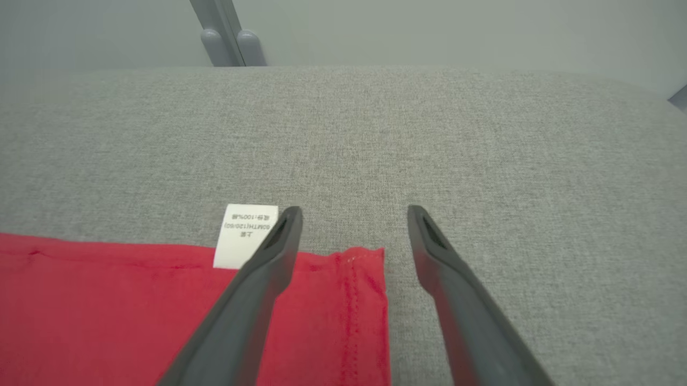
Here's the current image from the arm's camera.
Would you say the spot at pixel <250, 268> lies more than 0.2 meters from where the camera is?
no
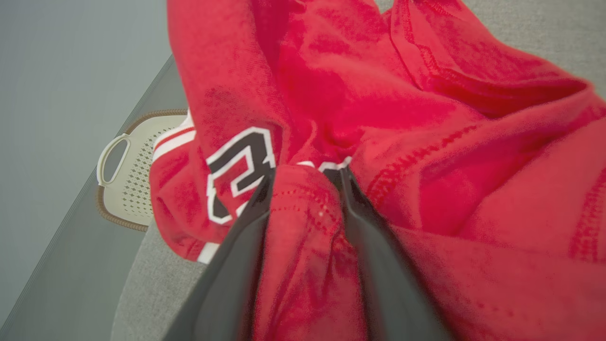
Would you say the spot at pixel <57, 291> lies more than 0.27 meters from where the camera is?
yes
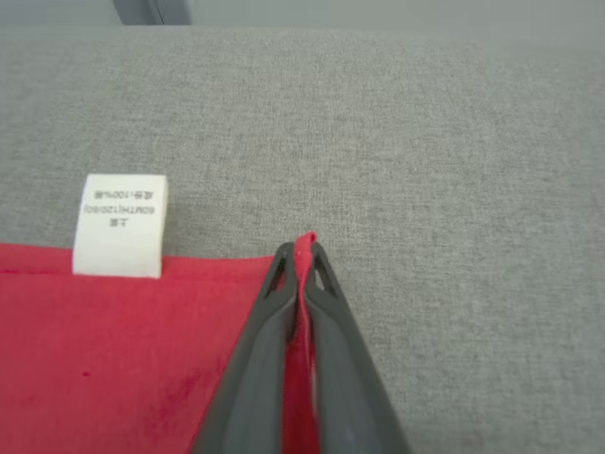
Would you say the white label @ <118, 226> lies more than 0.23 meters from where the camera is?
no
